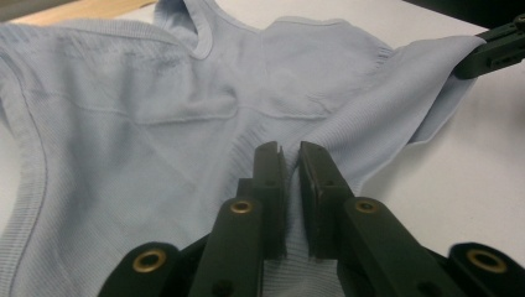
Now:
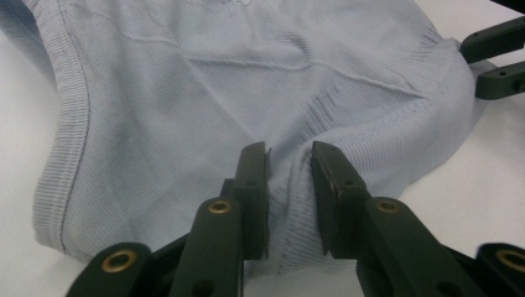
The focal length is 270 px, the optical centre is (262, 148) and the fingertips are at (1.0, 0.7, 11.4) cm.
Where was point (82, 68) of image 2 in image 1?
[41, 145]
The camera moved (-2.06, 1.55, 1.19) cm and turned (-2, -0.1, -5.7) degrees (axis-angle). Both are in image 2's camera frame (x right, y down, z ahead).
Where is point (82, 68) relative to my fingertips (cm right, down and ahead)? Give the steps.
Match in image 1: (41, 145)
Lens distortion: small
Corrected for the turn = (41, 145) rotated by (2, 0.1, 5.7) degrees = (43, 114)
Shift in y = 114 − 68 = 46 px
Pixels from centre = 114 − 148 = -34 px
Depth = (focal length × move down − pixels from centre × move ahead) ÷ shift = (270 × 1.55 − (-34) × 1.19) ÷ 46 = (418.5 − (-40.46)) ÷ 46 = 458.96 ÷ 46 = 10.0 cm
Right of the camera = (x − centre x) × depth ÷ focal length = (82 − 262) × 10.0 ÷ 270 = -6.7 cm
Down from the camera = (y − centre y) × depth ÷ focal length = (68 − 148) × 10.0 ÷ 270 = -3.0 cm
From the fingertips = (right, down, depth) − fingertips = (-6.7, -3.0, 10.0) − (1.0, 0.7, 11.4) = (-7.7, -3.7, -1.4) cm
Between the fingers? no
